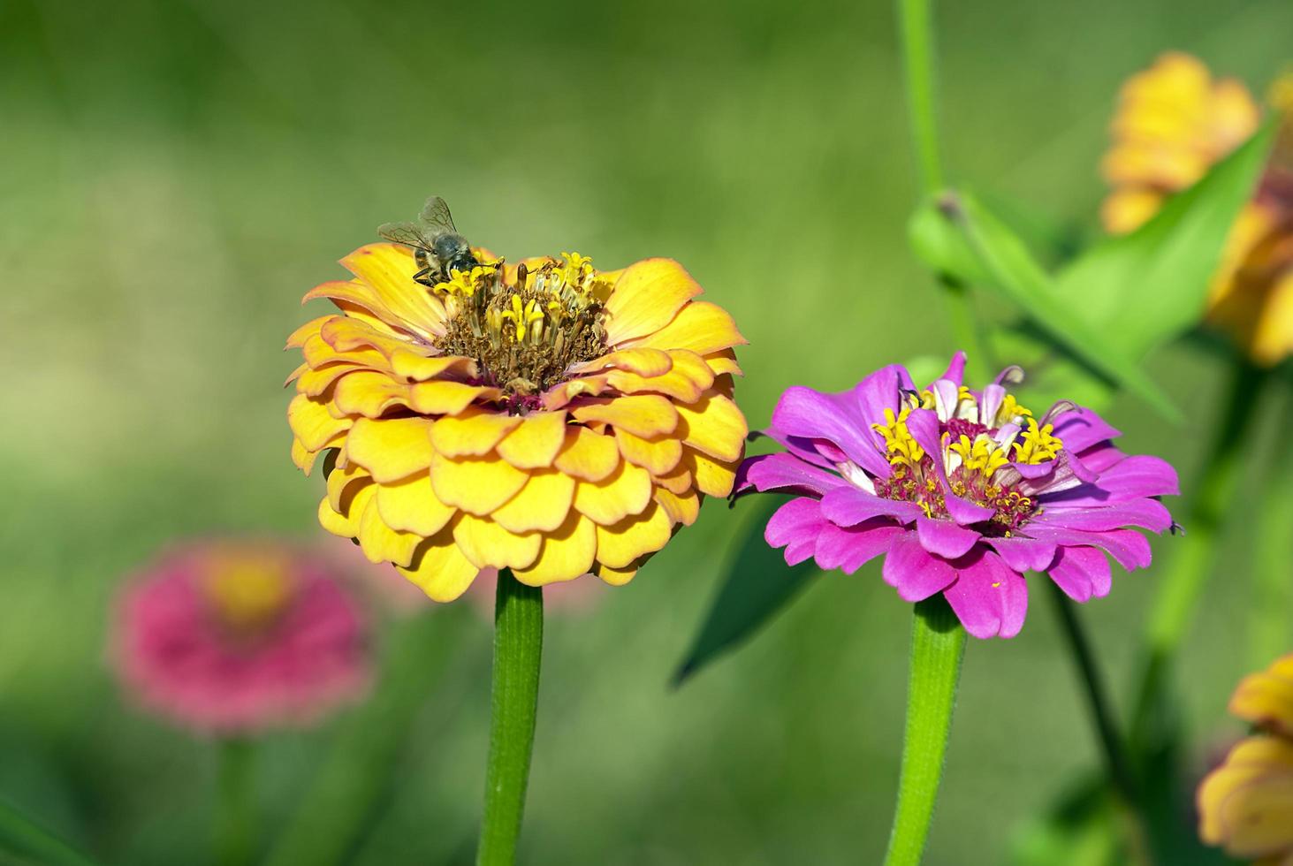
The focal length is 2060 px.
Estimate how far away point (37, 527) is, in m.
0.62
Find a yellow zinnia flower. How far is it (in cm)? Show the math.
Pixel: (513, 414)
Opposite edges: (288, 418), (739, 414)
Span in the image = √((739 - 288)² + (418 - 414)²) = 451 px
True span ≈ 5.6 cm
Distance = focal length · true span / span in the image = 2060 · 5.6 / 451 = 25.6 cm
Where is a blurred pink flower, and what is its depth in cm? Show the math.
Pixel: (238, 639)
Opposite edges: (114, 628), (368, 647)
Span in the image = √((368 - 114)² + (647 - 628)²) = 255 px
True span ≈ 5.6 cm
Distance = focal length · true span / span in the image = 2060 · 5.6 / 255 = 45.2 cm
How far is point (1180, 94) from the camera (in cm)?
43.2
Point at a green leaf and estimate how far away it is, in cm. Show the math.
Pixel: (1022, 285)
Opposite edges: (926, 206), (1179, 415)
Span in the image = √((1179 - 926)² + (415 - 206)²) = 328 px
True span ≈ 5.1 cm
Distance = focal length · true span / span in the image = 2060 · 5.1 / 328 = 32.0 cm
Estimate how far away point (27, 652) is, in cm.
56.1
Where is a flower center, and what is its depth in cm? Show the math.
Pixel: (968, 458)
Opposite edges: (885, 450), (1057, 457)
Span in the image = √((1057 - 885)² + (457 - 450)²) = 172 px
True span ≈ 2.3 cm
Distance = focal length · true span / span in the image = 2060 · 2.3 / 172 = 27.5 cm
